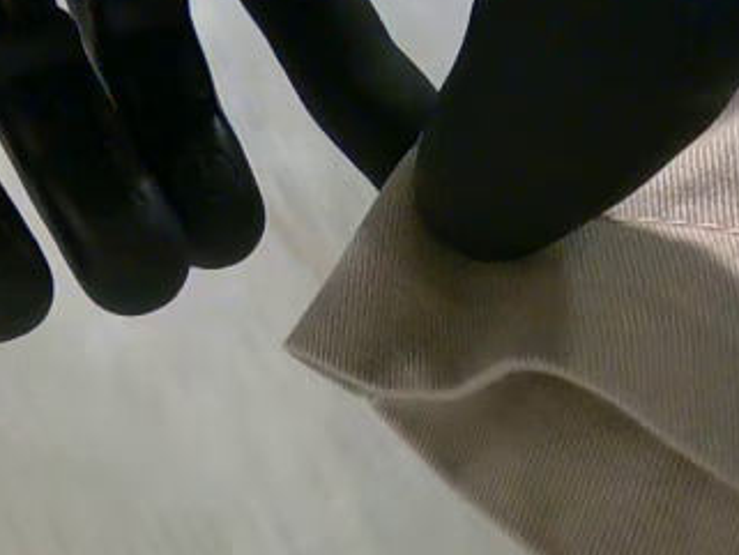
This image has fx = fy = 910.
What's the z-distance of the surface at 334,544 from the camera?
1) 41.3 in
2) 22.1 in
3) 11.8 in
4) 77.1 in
2
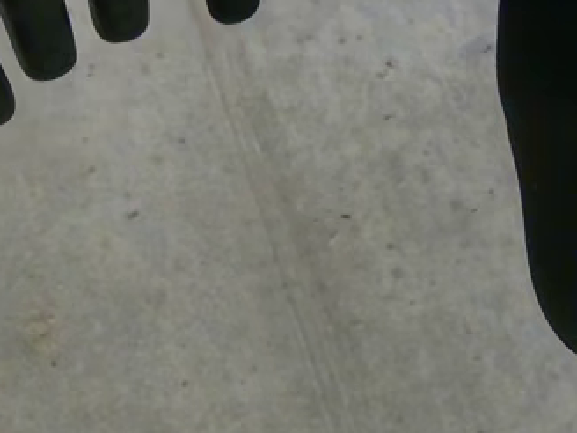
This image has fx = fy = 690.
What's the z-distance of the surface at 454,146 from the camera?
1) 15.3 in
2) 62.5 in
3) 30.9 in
3
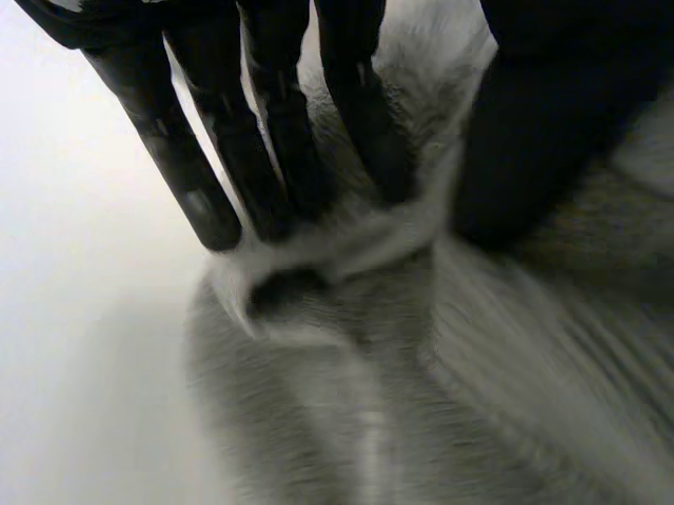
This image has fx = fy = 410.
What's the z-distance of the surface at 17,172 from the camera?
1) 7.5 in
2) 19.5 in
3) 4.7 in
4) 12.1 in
2
